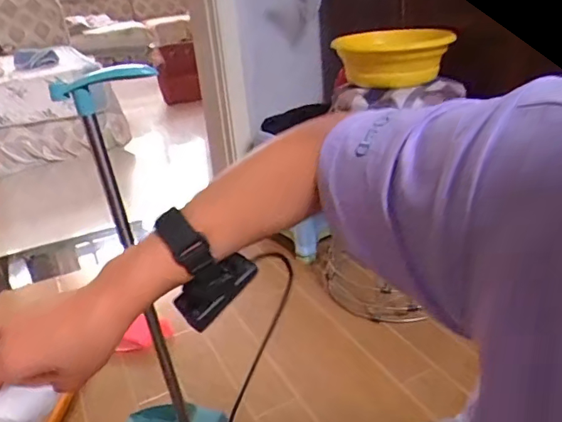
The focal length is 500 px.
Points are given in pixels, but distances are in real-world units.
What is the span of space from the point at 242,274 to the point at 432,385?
0.751m

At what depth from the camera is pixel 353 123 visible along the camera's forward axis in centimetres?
35.9

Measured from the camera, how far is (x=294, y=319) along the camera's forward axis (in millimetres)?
1180

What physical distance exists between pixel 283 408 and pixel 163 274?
702mm

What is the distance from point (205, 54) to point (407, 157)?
4.792ft

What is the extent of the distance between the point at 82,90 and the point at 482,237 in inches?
18.85

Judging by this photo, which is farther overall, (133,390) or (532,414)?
(133,390)

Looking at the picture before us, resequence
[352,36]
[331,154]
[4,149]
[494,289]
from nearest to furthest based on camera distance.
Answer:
[494,289] → [331,154] → [352,36] → [4,149]

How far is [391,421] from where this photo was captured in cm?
98.1

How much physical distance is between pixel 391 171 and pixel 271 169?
9.9 cm

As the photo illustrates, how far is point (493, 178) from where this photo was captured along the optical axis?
24.6 cm

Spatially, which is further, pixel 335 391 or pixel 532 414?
pixel 335 391

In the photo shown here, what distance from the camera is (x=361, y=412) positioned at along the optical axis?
99.3 centimetres

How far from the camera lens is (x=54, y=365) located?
1.172 feet

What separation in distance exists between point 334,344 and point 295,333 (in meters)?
0.093

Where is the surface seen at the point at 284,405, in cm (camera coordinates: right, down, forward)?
(0.7, 38.4, 98.5)

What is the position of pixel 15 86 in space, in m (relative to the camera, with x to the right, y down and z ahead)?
(-1.152, -0.538, 2.173)

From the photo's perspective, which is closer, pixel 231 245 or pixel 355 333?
pixel 231 245

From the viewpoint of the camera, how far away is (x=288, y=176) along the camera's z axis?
0.376m

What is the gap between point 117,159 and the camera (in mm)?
2422

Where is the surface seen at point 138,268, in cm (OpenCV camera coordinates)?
(-10.7, 4.3, 37.5)

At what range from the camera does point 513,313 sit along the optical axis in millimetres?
259

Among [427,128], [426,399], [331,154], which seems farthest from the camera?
[426,399]
